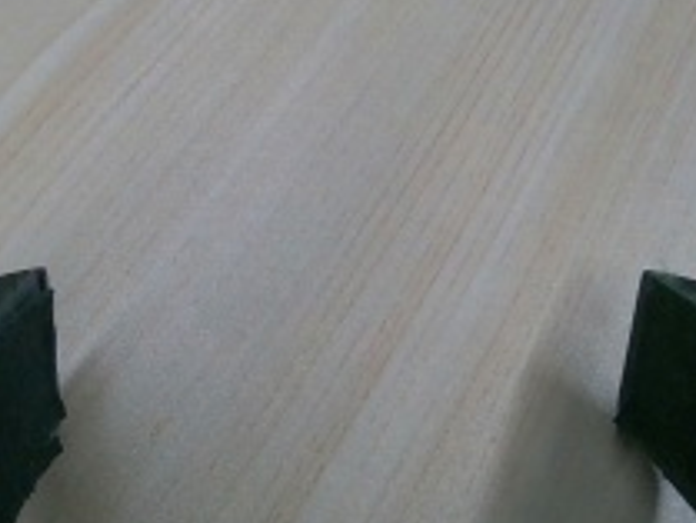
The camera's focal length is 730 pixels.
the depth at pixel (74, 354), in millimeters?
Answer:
103 millimeters
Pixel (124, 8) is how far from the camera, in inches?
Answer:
5.4 inches
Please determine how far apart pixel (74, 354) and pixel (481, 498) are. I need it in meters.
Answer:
0.061 meters
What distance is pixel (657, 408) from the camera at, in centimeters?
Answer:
8.9 centimeters
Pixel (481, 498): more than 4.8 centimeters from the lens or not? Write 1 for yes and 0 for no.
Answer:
1
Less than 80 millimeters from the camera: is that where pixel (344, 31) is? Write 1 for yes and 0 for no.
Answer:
0
